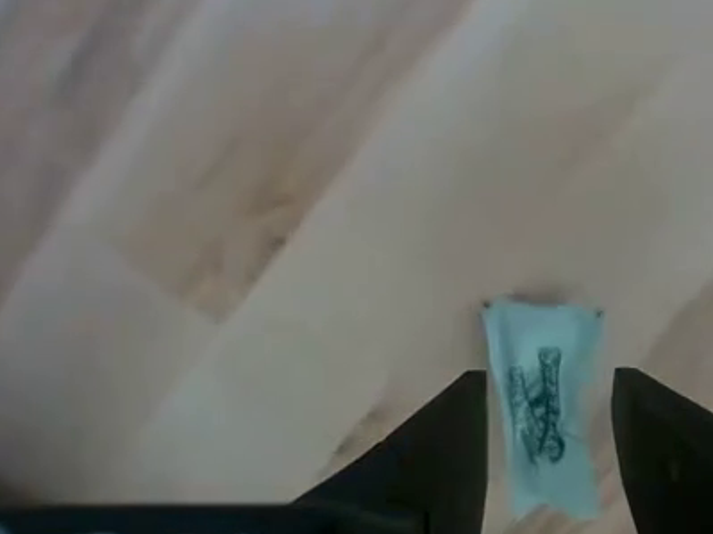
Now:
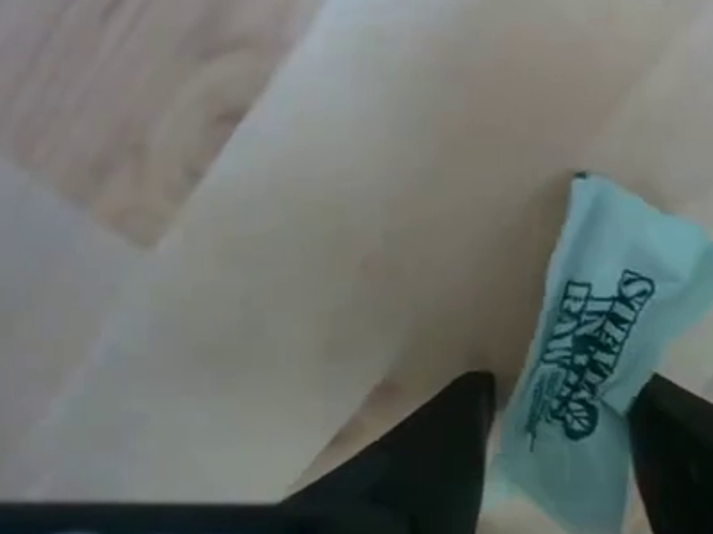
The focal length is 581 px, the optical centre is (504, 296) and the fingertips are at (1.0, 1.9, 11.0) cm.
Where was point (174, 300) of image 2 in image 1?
[232, 357]
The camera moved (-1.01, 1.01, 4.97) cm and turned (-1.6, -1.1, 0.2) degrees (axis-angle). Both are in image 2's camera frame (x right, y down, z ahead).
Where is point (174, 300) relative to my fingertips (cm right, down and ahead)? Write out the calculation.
Match in image 1: (232, 357)
Lens distortion: small
Corrected for the turn = (232, 357) rotated by (1.6, 1.1, -0.2) degrees = (246, 341)
Disparity in x = 246 − 174 = 72 px
Pixels from centre = 246 − 504 = -258 px
Depth = (focal length × move right − pixels from centre × move ahead) ÷ disparity = (581 × (-1.01) − (-258) × 4.97) ÷ 72 = (-586.81 − (-1282.26)) ÷ 72 = 695.45 ÷ 72 = 9.7 cm
Right of the camera = (x − centre x) × depth ÷ focal length = (174 − 504) × 9.7 ÷ 581 = -5.5 cm
Down from the camera = (y − centre y) × depth ÷ focal length = (300 − 296) × 9.7 ÷ 581 = 0.1 cm
Offset = (right, down, depth) − fingertips = (-5.5, 0.1, 9.7) − (1.0, 1.9, 11.0) = (-6.5, -1.8, -1.3) cm
Between the fingers? no
